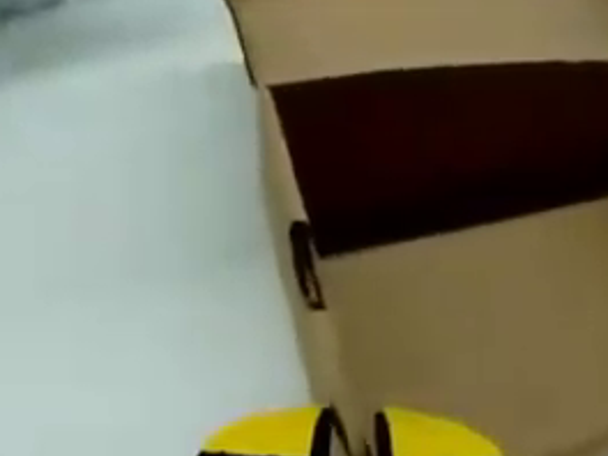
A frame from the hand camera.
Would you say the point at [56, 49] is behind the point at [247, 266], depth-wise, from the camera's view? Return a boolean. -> true
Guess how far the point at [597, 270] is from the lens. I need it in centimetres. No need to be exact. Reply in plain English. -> It's roughly 21 centimetres from the lens.
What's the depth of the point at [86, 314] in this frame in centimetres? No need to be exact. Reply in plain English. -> About 22 centimetres.
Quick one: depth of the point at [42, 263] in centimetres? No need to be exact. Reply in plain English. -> Somewhere near 23 centimetres.
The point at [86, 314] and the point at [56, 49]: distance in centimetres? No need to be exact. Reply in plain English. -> 24 centimetres
